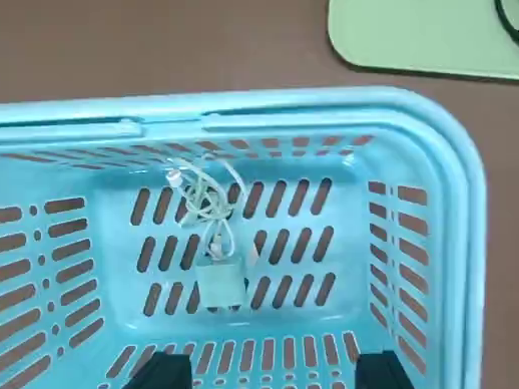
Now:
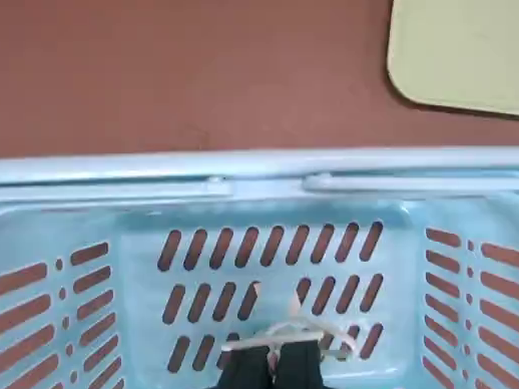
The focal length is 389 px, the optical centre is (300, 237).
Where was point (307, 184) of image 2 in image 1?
[202, 124]
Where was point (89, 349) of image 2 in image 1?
[67, 288]
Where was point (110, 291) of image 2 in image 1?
[87, 240]
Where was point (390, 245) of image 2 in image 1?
[338, 199]
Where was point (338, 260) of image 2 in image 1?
[291, 214]
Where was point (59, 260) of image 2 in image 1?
[33, 207]
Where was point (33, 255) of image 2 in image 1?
[7, 199]
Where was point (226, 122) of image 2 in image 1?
[185, 90]
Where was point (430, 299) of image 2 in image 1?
[373, 247]
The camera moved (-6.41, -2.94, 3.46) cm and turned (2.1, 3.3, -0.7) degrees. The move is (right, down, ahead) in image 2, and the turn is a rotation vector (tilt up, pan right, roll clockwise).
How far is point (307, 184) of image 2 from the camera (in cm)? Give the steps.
Match in image 1: (202, 124)
Lens distortion: small
Without the rotation = (202, 124) rotated by (-2.1, -3.3, 0.7) degrees = (180, 136)
Parallax in x = 180 - 307 = -127 px
Pixels from centre = 180 - 300 = -120 px
Depth = (focal length * move right - pixels from centre * move ahead) / parallax = (389 * (-6.41) - (-120) * 3.46) / (-127) = (-2493.49 - (-415.2)) / (-127) = -2078.29 / (-127) = 16.4 cm
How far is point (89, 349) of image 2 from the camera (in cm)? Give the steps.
Match in image 1: (67, 288)
Lens distortion: small
Without the rotation = (67, 288) rotated by (-2.1, -3.3, 0.7) degrees = (33, 302)
Parallax in x = 33 - 89 = -56 px
Pixels from centre = 33 - 300 = -267 px
Depth = (focal length * move right - pixels from centre * move ahead) / parallax = (389 * (-6.41) - (-267) * 3.46) / (-56) = (-2493.49 - (-923.82)) / (-56) = -1569.67 / (-56) = 28.0 cm
